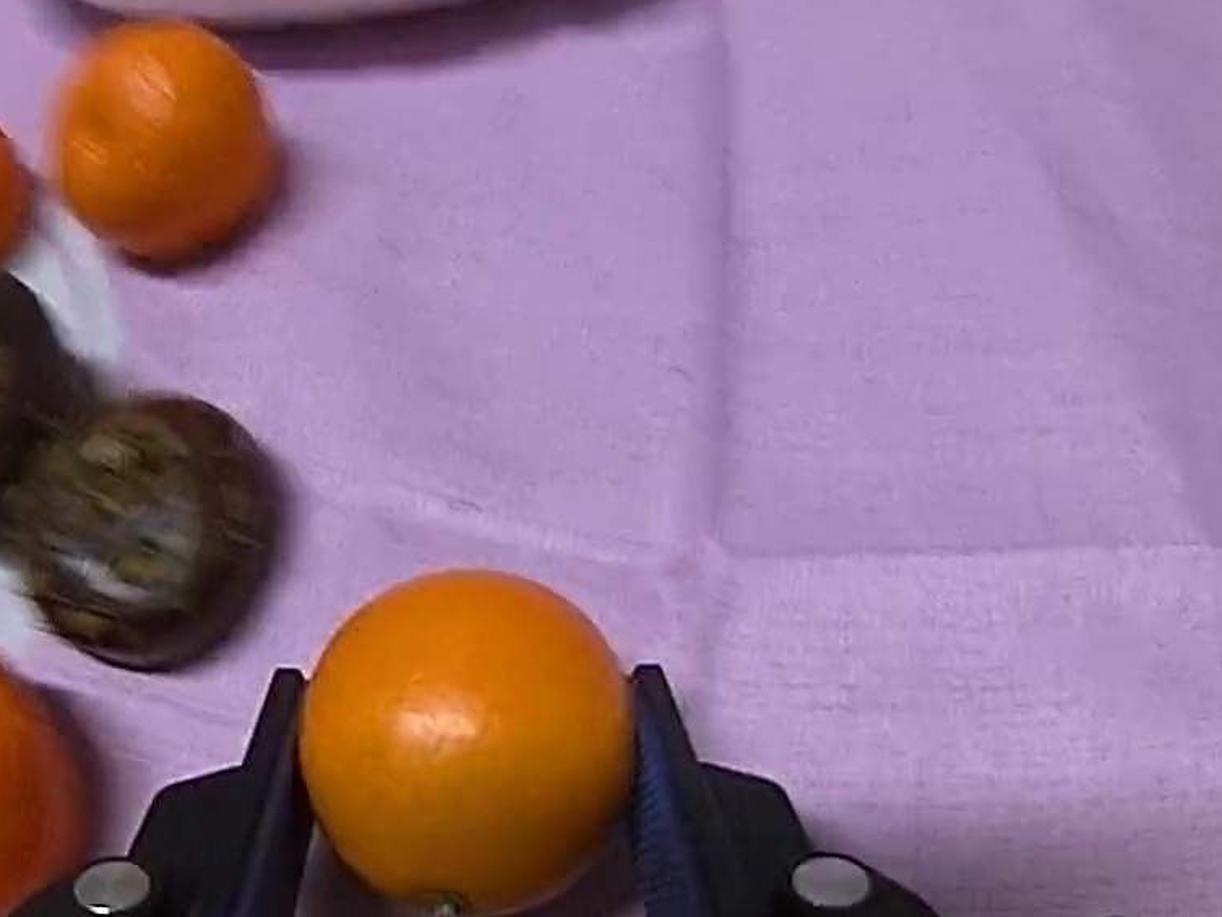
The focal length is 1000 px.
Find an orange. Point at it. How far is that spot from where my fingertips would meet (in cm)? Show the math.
Where the fingertips would meet: at (484, 721), depth ≈ 12.9 cm
Orange: at (466, 742), depth ≈ 9.4 cm
Ahead = object depth − fingertip depth = 9.4 − 12.9 = -3.5 cm
Right of the fingertips ≈ -0.2 cm
Down from the fingertips ≈ -0.8 cm
Straight-line distance = √(ahead² + right² + down²) = √((-3.5)² + (-0.2)² + (-0.8)²) = 3.6 cm
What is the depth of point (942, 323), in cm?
15.8
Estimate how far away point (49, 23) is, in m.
0.264
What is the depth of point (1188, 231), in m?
0.161
